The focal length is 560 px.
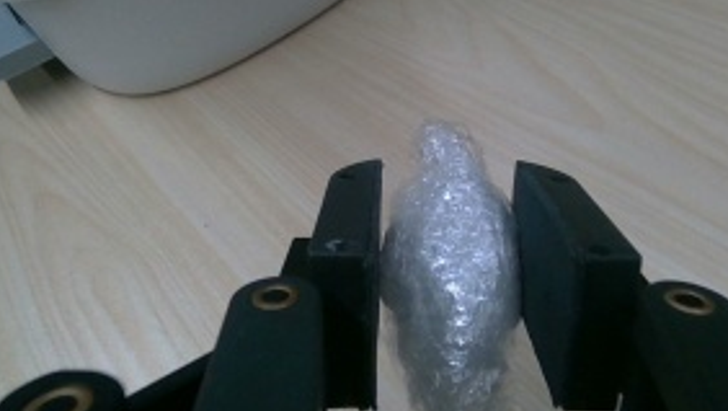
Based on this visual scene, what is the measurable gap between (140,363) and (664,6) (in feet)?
0.796

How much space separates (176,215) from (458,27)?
5.52 inches

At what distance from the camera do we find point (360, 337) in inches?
3.12

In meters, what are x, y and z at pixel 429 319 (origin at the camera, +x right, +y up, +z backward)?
(0.010, -0.018, -0.089)

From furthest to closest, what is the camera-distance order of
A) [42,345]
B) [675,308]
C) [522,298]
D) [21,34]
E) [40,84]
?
[40,84], [21,34], [42,345], [522,298], [675,308]

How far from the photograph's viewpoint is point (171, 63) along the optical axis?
233 millimetres

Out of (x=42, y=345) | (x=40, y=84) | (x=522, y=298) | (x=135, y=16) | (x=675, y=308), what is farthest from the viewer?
(x=40, y=84)

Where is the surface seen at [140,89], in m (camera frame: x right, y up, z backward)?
(-0.095, 0.050, -0.241)

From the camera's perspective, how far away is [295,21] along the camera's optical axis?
250 millimetres

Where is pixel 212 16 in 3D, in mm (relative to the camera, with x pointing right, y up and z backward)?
(-61, 76, -225)

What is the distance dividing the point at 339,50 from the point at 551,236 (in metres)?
0.182

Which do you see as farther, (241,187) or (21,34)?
(21,34)

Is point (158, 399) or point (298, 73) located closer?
point (158, 399)

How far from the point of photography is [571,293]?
0.243ft

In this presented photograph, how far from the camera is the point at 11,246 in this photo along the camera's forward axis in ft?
0.705

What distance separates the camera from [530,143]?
0.201m

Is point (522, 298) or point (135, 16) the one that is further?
point (135, 16)

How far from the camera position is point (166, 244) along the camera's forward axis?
0.204 meters

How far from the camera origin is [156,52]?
22.6 cm

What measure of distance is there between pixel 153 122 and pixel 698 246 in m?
0.210

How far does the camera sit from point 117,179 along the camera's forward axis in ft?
0.735

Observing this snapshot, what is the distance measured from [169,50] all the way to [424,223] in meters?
0.172
